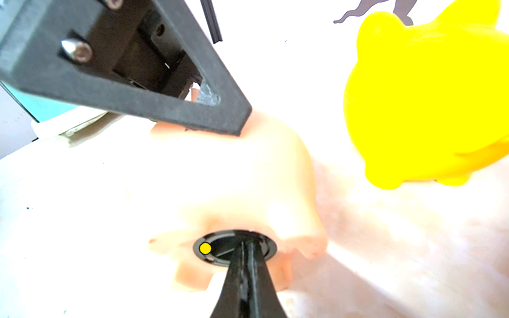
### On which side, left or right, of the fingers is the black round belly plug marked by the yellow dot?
left

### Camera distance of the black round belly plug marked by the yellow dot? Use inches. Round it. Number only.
3

